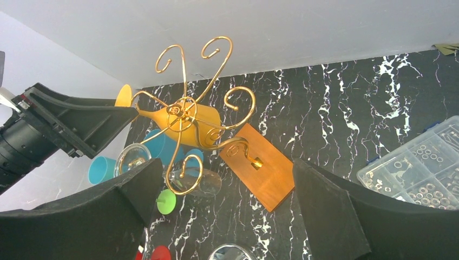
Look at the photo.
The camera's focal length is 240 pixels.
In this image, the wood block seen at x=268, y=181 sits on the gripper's right.
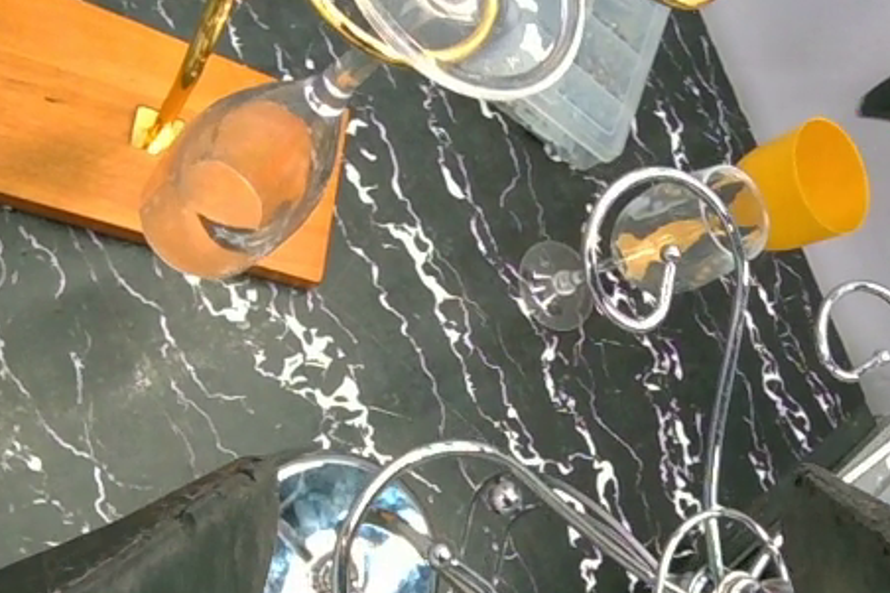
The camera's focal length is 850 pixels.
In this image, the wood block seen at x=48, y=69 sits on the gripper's left.
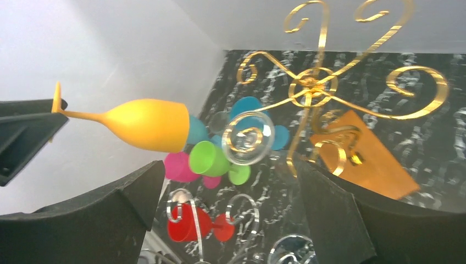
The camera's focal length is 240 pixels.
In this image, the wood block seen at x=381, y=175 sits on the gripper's right.
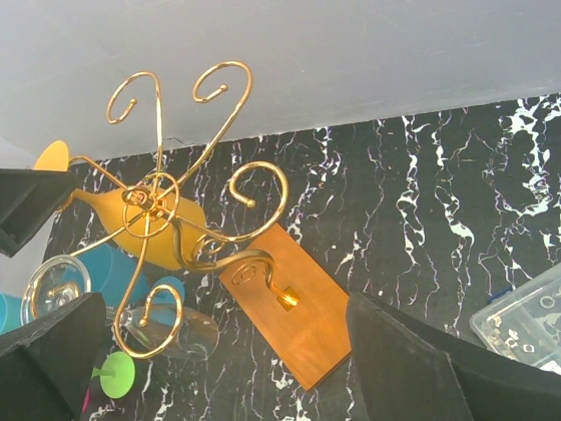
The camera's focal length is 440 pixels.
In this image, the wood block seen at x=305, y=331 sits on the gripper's right.
